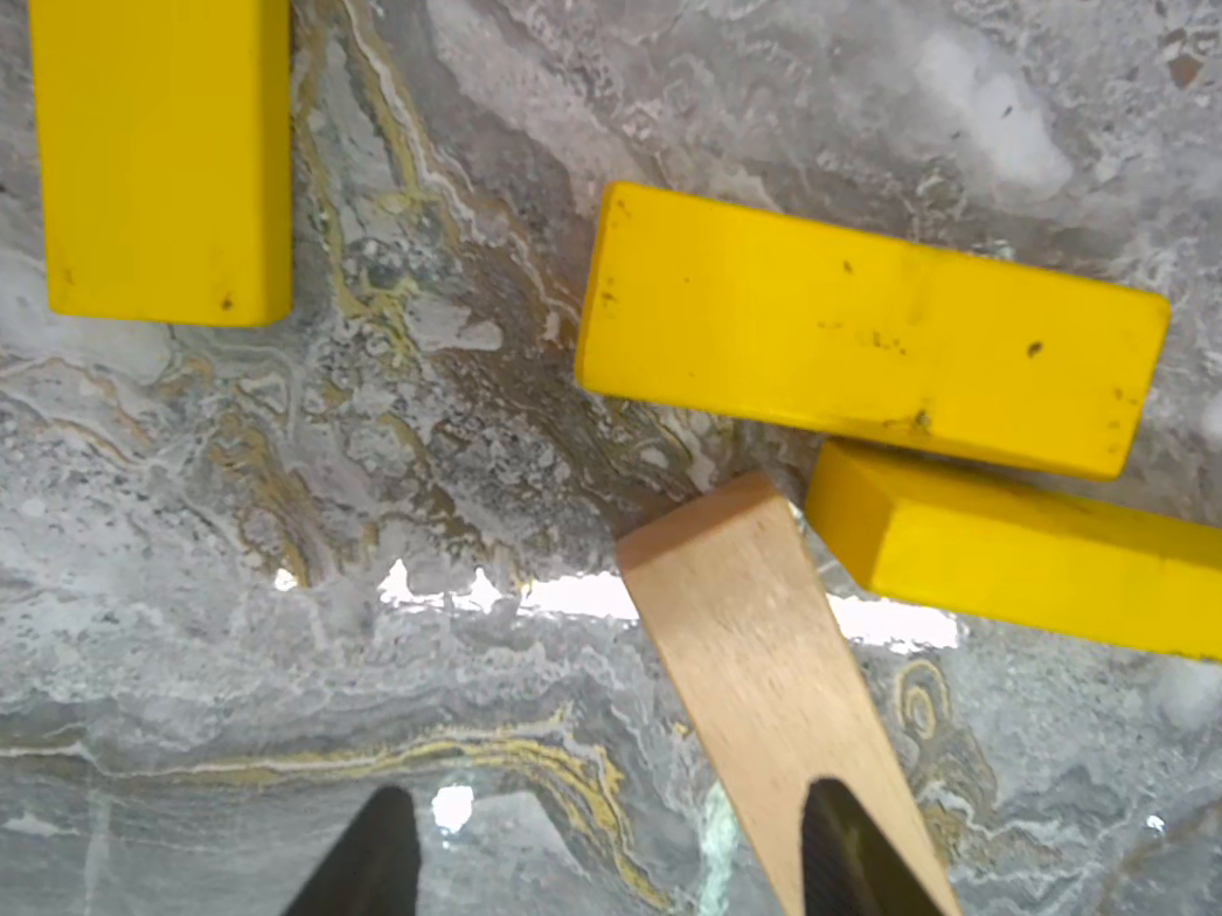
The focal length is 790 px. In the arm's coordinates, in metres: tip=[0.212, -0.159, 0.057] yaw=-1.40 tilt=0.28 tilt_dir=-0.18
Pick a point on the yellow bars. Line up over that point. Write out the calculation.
Yellow bars: pixel (868, 326)
Where the gripper would land: (585, 616)
Error right in the picture: about 0.042 m
Error up in the picture: about 0.052 m
Picture right, in the arm's axes = (cos(yaw), sin(yaw)) = (cos(-1.40), sin(-1.40)) = (0.170, -0.985)
Picture up, in the arm's axes = (-sin(yaw), cos(yaw)) = (0.985, 0.170)
Move = error right * picture right + error up * picture up = 0.042 * (0.170, -0.985) + 0.052 * (0.985, 0.170) = (0.058, -0.033) m
New position = tip + move = (0.212, -0.159) + (0.058, -0.033) = (0.270, -0.192) m
Distance to move = sqrt(0.058^2 + (-0.033)^2) = 0.067 m
Lined up already (within 0.02 m)? 0.067 >= 0.02, so no
